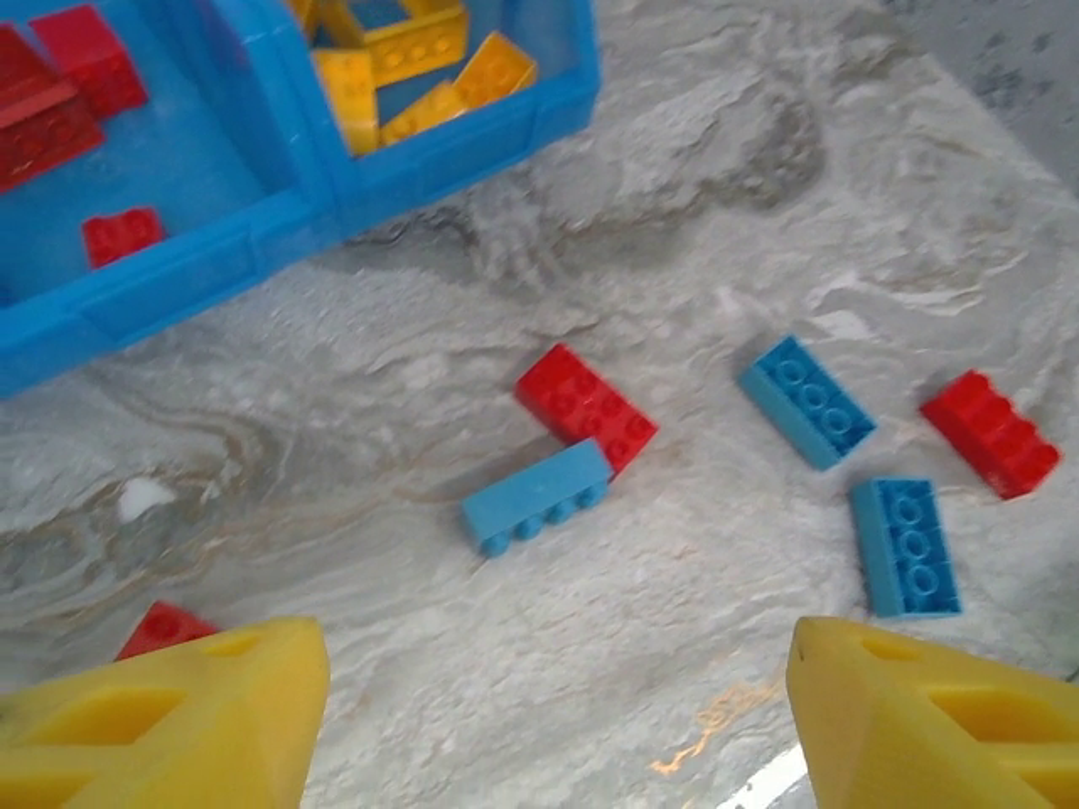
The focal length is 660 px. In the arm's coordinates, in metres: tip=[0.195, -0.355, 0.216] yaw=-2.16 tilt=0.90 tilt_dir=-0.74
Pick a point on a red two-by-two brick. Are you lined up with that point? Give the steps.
Red two-by-two brick: at (995, 439)
Spot straight below the gripper: (470, 695)
Error right in the picture: about 0.259 m
Error up in the picture: about 0.119 m
Picture right, in the arm's axes = (cos(yaw), sin(yaw)) = (cos(-2.16), sin(-2.16)) = (-0.556, -0.831)
Picture up, in the arm's axes = (-sin(yaw), cos(yaw)) = (0.831, -0.556)
Move = error right * picture right + error up * picture up = 0.259 * (-0.556, -0.831) + 0.119 * (0.831, -0.556) = (-0.045, -0.281) m
Target = tip + move = (0.195, -0.355) + (-0.045, -0.281) = (0.150, -0.636) m
Length of the move = sqrt((-0.045)^2 + (-0.281)^2) = 0.285 m
Lined up (within 0.02 m)? 0.285 >= 0.02, so no
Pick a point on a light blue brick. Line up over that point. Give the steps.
Light blue brick: at (542, 496)
Spot straight below the gripper: (470, 695)
Error right in the picture: about 0.024 m
Error up in the picture: about 0.076 m
Picture right, in the arm's axes = (cos(yaw), sin(yaw)) = (cos(-2.16), sin(-2.16)) = (-0.556, -0.831)
Picture up, in the arm's axes = (-sin(yaw), cos(yaw)) = (0.831, -0.556)
Move = error right * picture right + error up * picture up = 0.024 * (-0.556, -0.831) + 0.076 * (0.831, -0.556) = (0.050, -0.062) m
Target = tip + move = (0.195, -0.355) + (0.050, -0.062) = (0.245, -0.417) m
Length of the move = sqrt(0.050^2 + (-0.062)^2) = 0.080 m
Lined up already (within 0.02 m)? 0.080 >= 0.02, so no
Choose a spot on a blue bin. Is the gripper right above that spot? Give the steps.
Blue bin: at (233, 150)
Spot straight below the gripper: (470, 695)
Error right in the picture: about -0.139 m
Error up in the picture: about 0.264 m
Picture right, in the arm's axes = (cos(yaw), sin(yaw)) = (cos(-2.16), sin(-2.16)) = (-0.556, -0.831)
Picture up, in the arm's axes = (-sin(yaw), cos(yaw)) = (0.831, -0.556)
Move = error right * picture right + error up * picture up = -0.139 * (-0.556, -0.831) + 0.264 * (0.831, -0.556) = (0.297, -0.031) m
Target = tip + move = (0.195, -0.355) + (0.297, -0.031) = (0.492, -0.386) m
Length of the move = sqrt(0.297^2 + (-0.031)^2) = 0.299 m
Lined up (within 0.02 m)? 0.299 >= 0.02, so no
